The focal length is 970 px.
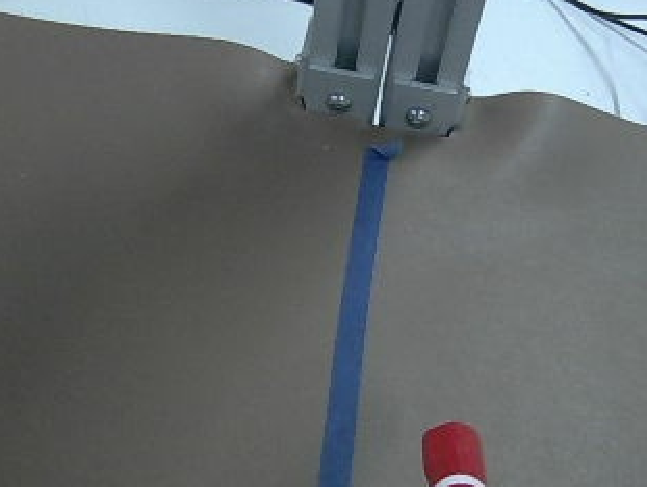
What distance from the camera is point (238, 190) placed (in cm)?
37.5

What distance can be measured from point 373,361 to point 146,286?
0.083 m

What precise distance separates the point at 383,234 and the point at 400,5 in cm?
8.5

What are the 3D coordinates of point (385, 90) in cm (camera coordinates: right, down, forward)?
(2.6, -6.2, 39.4)

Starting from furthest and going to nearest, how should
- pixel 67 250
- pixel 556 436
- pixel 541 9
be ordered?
1. pixel 541 9
2. pixel 67 250
3. pixel 556 436

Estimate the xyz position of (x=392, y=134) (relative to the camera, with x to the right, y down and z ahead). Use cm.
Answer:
(2.8, -4.5, 39.8)

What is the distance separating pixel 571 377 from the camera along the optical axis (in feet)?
1.102

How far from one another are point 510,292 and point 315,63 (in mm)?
118

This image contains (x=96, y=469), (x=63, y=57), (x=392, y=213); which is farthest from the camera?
(x=63, y=57)

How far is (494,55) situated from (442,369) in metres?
0.335

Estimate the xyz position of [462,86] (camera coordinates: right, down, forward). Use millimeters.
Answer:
(56, -63, 385)

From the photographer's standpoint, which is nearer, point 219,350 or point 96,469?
point 96,469

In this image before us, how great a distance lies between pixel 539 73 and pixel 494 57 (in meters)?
0.031

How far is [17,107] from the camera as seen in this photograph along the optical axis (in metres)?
0.390

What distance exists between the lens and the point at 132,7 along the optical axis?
606mm

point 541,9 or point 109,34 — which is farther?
point 541,9

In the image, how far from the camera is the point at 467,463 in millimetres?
218

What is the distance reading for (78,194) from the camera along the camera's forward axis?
0.366 m

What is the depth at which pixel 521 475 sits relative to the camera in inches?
12.19

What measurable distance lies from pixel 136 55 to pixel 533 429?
22.5 centimetres

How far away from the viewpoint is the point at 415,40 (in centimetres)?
37.0

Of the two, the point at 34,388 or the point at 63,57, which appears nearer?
the point at 34,388

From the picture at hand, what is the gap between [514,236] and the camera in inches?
14.79
